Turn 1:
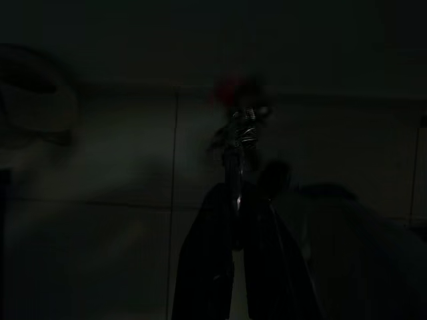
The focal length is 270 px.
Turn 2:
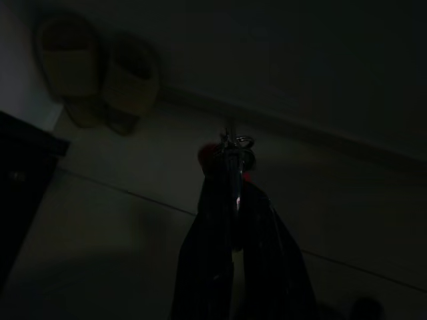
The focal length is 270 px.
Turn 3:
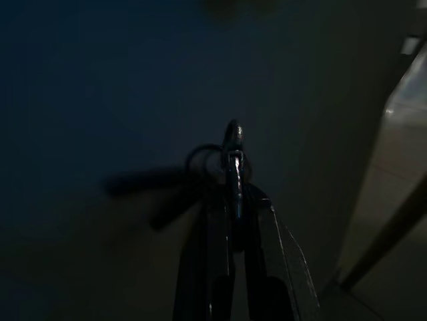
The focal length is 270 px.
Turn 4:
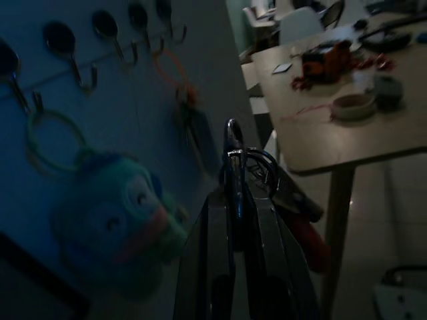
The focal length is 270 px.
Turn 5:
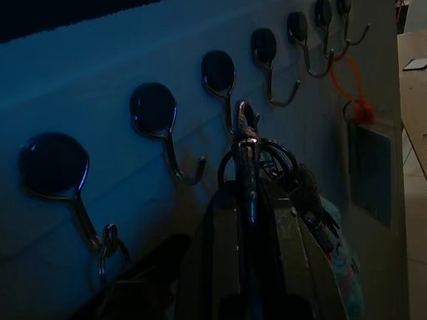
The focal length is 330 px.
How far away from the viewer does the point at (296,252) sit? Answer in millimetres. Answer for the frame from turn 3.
76
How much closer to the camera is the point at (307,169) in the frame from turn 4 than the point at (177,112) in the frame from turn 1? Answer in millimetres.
113
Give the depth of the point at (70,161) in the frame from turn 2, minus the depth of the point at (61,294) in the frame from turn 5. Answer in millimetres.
608
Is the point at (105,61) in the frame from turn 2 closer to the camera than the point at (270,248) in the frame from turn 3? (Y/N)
N.
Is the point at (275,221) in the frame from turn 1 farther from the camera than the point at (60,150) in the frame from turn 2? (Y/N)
N.
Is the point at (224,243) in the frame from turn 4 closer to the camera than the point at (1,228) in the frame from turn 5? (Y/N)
Y.
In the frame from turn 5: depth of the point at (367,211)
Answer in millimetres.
298
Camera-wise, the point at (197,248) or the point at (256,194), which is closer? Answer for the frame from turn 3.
point at (197,248)
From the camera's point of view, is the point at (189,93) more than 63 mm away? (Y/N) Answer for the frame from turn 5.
Y.
